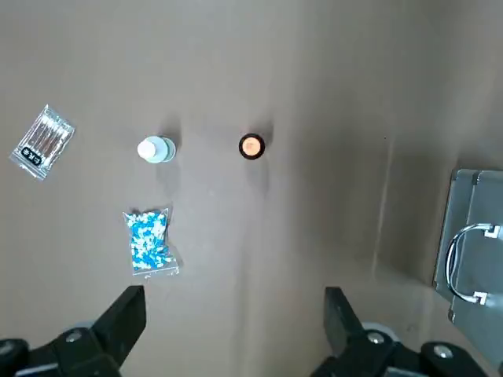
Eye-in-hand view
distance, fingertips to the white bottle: 40.6 cm
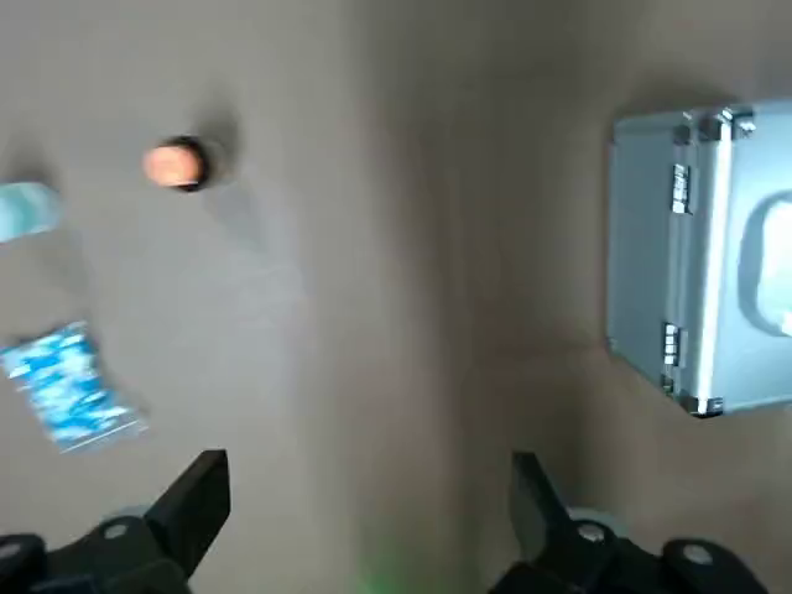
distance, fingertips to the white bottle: 43.1 cm
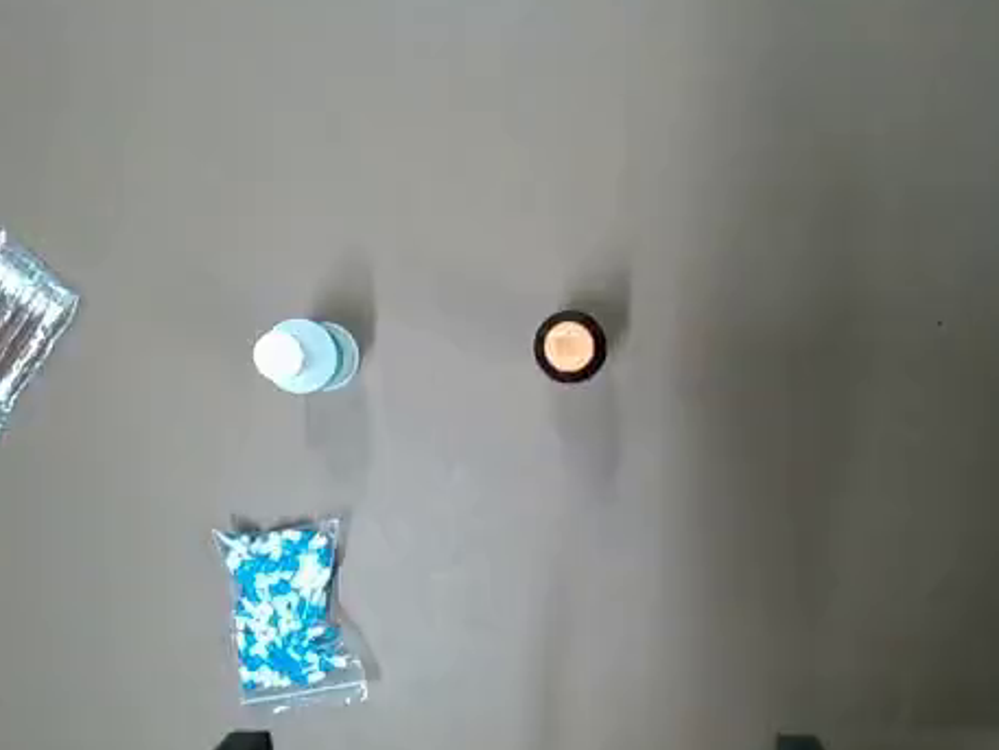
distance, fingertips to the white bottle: 40.1 cm
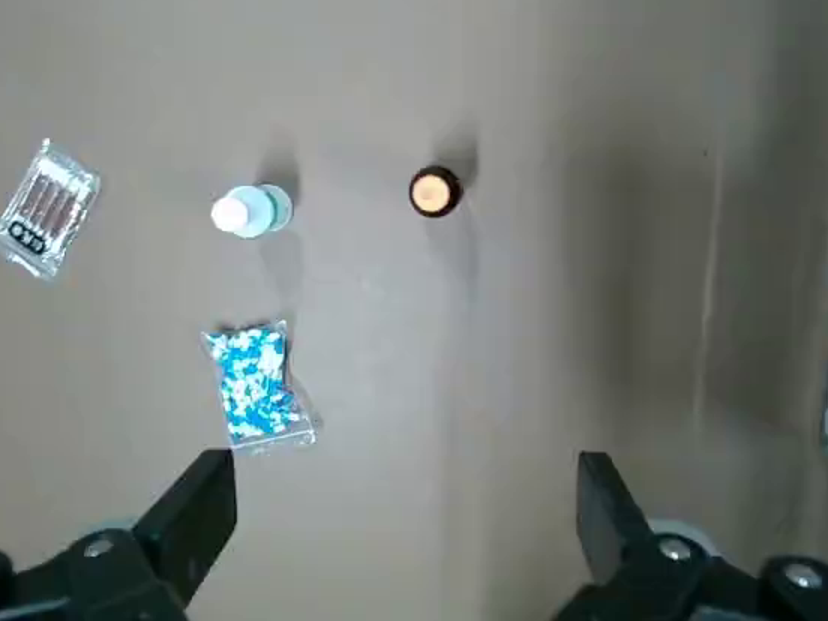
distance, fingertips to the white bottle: 39.0 cm
